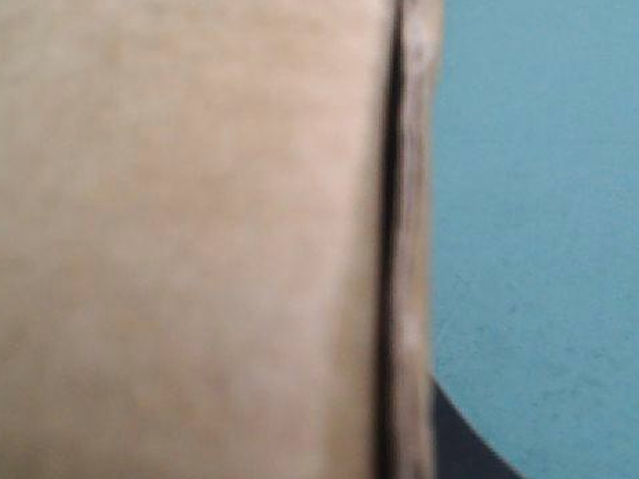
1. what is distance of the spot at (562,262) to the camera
0.237 m
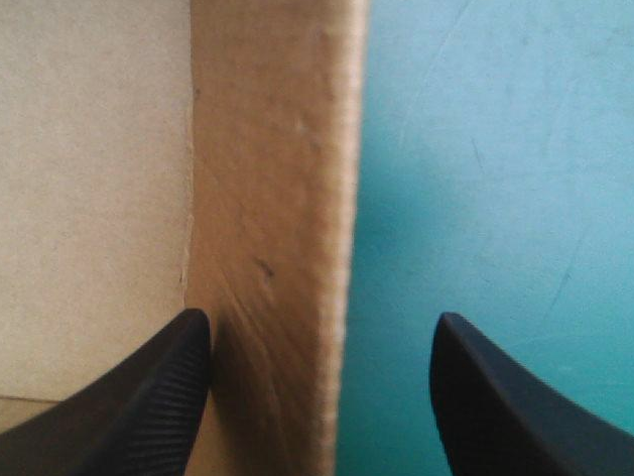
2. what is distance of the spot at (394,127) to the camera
0.164 m
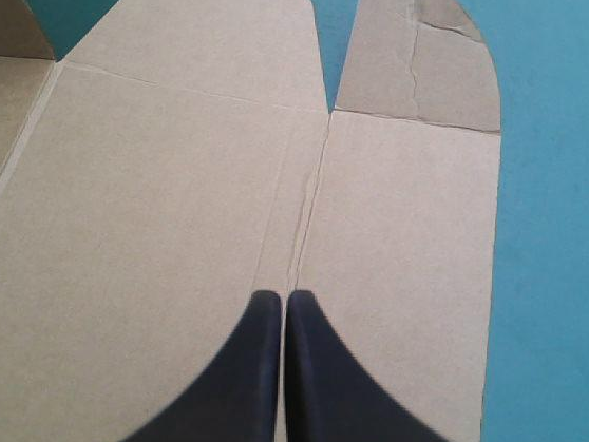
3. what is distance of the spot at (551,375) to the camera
0.259 m
